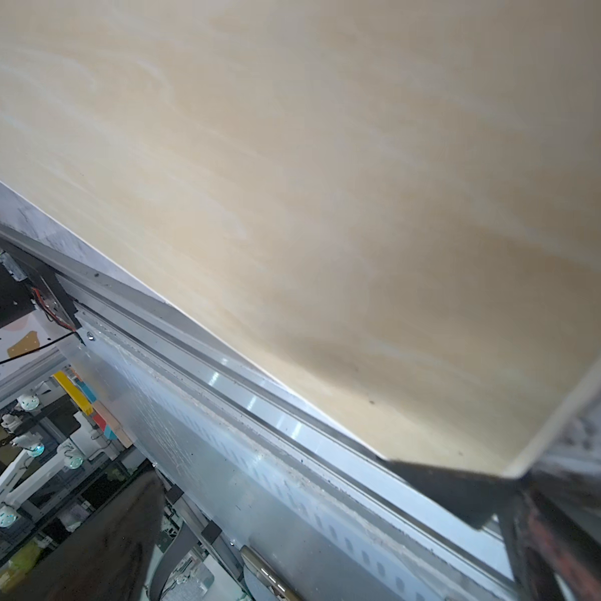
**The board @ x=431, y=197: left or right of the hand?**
right

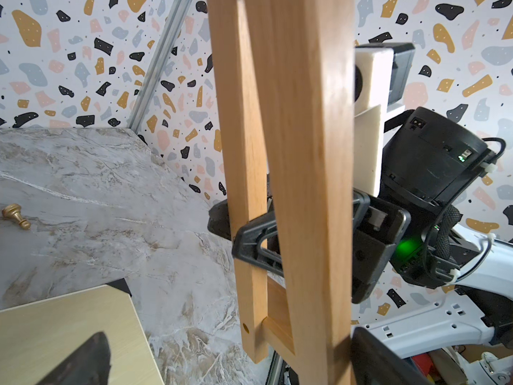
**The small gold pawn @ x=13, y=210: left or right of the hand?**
left

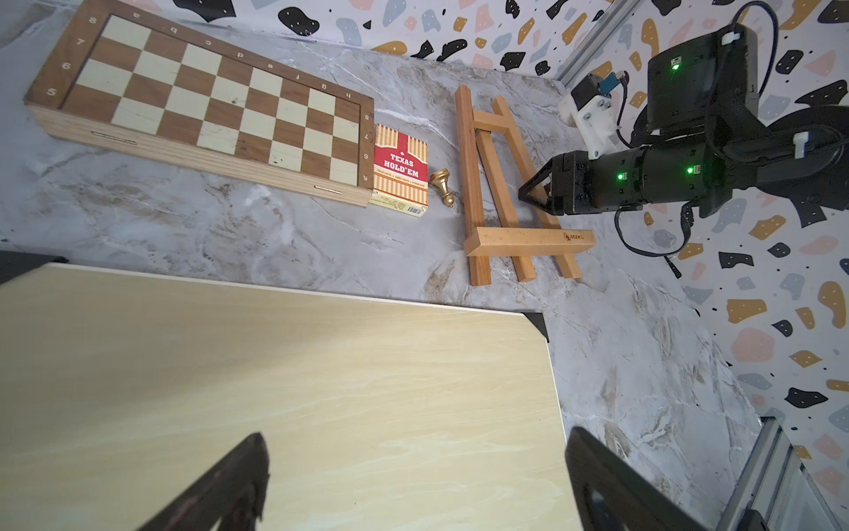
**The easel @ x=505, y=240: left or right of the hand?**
right

